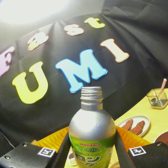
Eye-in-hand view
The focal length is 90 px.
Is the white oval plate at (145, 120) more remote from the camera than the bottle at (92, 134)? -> yes
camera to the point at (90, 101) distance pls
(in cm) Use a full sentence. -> In this image, the depth of the point at (90, 101) is roughly 10.9 cm.
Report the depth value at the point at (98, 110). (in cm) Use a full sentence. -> The camera sees the point at (98, 110) at a depth of 11.0 cm.
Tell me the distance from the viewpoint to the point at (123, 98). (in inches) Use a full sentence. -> The distance from the camera to the point at (123, 98) is 26.0 in.
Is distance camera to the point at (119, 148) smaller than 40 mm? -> no
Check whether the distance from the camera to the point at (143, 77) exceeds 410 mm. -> yes
